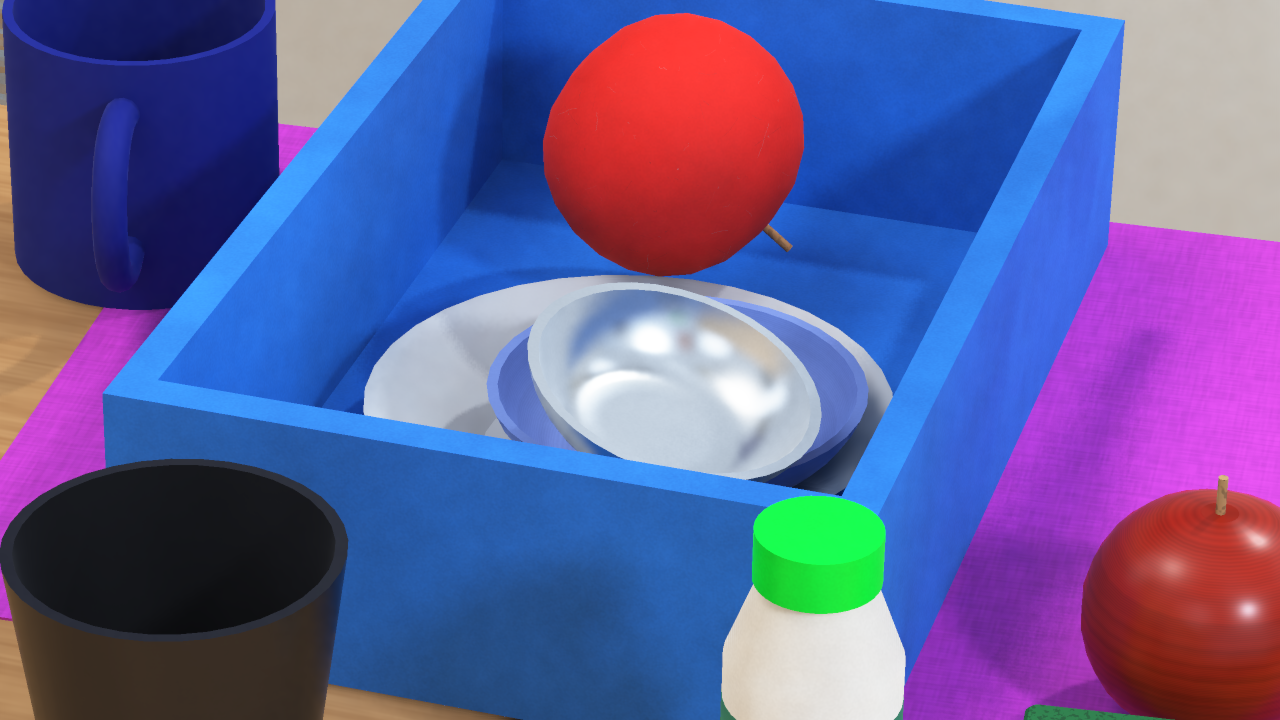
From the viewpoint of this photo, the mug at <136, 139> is 134 centimetres away.
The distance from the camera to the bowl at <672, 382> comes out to 125 centimetres.
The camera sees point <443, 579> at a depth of 117 centimetres.
